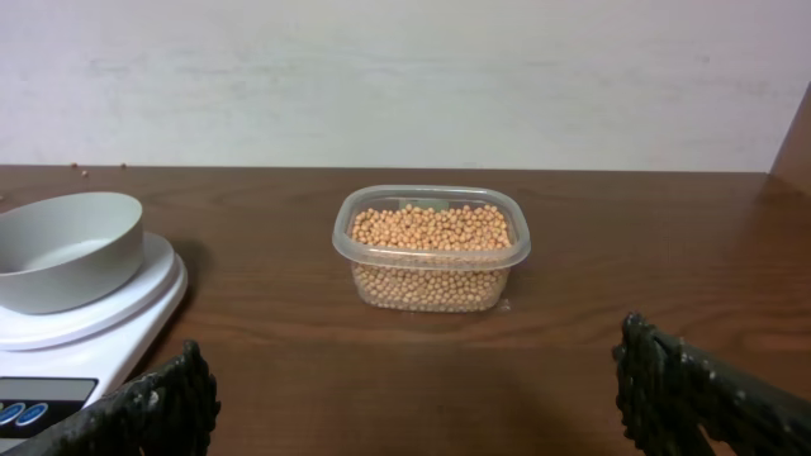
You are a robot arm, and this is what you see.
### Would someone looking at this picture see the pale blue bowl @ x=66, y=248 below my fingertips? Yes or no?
No

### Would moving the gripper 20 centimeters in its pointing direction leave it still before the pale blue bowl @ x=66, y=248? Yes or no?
Yes

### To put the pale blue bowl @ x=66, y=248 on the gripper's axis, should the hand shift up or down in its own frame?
Down

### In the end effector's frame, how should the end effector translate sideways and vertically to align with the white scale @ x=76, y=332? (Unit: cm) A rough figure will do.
23 centimeters left; 12 centimeters down

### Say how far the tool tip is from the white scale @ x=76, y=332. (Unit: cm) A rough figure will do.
About 30 centimeters

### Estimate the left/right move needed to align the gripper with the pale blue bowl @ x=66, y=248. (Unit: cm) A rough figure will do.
29 centimeters left

